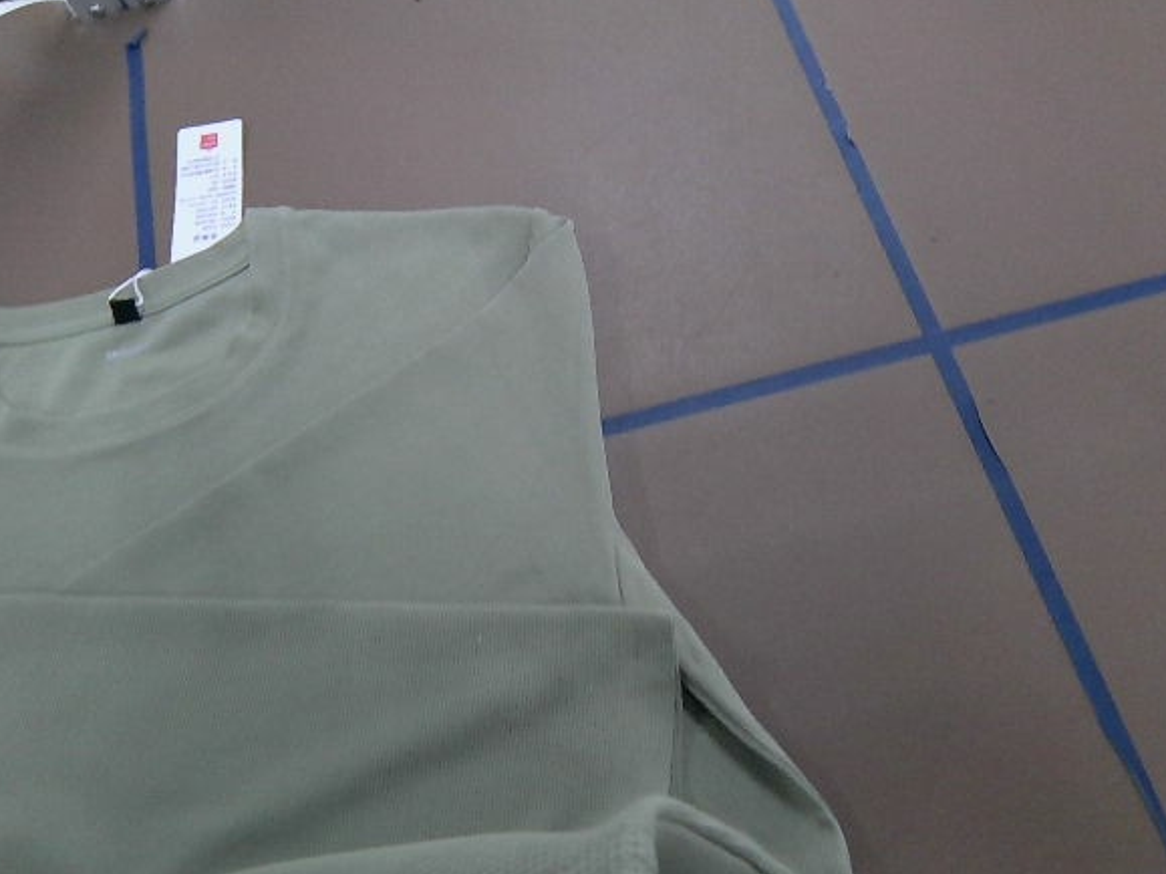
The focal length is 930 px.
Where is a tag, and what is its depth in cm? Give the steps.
Pixel: (210, 150)
Endpoints: (176, 188), (241, 192)
Apparent size = √((241 - 176)² + (192 - 188)²) = 65 px
Actual size ≈ 4.0 cm
Depth = focal length · actual size / apparent size = 930 · 4.0 / 65 = 57.2 cm
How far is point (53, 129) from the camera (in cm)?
57.9
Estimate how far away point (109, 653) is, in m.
0.438
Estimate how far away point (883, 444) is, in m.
0.446
